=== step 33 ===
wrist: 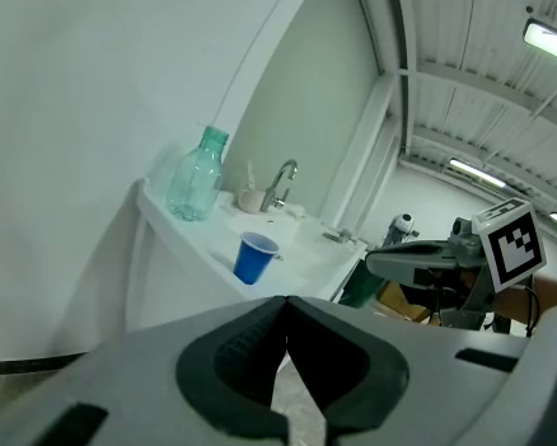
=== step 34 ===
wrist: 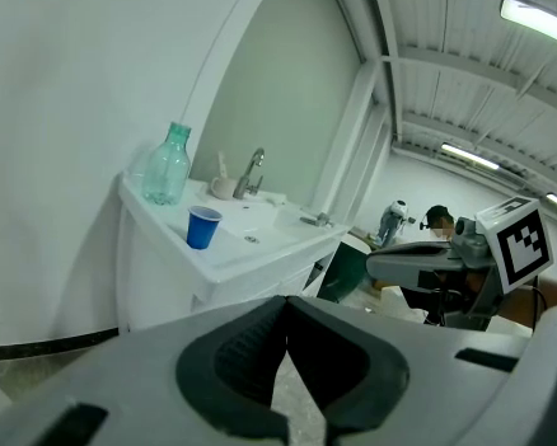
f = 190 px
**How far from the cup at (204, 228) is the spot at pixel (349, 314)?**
The distance is about 0.34 m.

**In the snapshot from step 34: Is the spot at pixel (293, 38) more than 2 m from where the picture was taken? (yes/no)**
No

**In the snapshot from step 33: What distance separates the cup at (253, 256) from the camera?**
Maybe 0.32 m.

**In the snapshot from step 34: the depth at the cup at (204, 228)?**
It's 0.38 m away.

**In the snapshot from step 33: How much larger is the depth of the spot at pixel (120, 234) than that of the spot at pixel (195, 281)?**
Estimated 0.16 m.

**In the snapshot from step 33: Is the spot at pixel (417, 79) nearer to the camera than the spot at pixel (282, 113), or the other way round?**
Should be the spot at pixel (282, 113).

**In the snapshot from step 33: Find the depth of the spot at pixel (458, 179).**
Around 3.37 m.

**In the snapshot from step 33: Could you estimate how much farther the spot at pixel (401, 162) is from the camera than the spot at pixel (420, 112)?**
By about 1.41 m.

